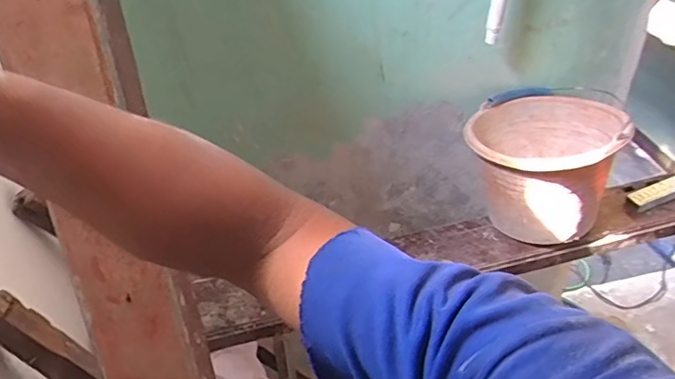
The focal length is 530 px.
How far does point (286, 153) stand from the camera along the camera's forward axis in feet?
3.557

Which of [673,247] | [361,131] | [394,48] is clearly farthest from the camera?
[673,247]

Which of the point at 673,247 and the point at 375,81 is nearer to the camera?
the point at 375,81

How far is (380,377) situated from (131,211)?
0.168m

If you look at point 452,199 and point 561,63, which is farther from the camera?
point 452,199

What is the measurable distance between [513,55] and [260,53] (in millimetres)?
457

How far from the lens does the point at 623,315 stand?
1.612m

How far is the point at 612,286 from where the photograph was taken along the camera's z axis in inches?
65.53

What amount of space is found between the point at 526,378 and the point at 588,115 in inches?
33.26

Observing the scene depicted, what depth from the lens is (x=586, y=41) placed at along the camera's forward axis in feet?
3.307

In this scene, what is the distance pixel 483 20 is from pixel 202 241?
0.711m

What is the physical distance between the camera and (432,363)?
271 mm

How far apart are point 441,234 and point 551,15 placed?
43.1cm

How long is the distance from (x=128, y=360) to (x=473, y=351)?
45.7 centimetres

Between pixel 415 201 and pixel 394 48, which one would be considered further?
pixel 415 201

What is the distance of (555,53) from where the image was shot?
1009 millimetres

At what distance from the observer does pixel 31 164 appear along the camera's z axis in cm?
26.5

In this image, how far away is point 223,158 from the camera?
0.326m

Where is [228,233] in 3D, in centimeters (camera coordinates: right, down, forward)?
(-6.8, 2.7, 33.2)

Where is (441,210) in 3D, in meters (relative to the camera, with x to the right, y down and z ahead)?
(0.240, 0.048, 1.230)

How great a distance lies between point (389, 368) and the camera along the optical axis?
290 mm

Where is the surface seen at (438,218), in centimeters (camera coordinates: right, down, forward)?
(23.5, 6.8, 124.5)

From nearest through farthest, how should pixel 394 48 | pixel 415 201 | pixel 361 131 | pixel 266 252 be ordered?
pixel 266 252 < pixel 394 48 < pixel 361 131 < pixel 415 201
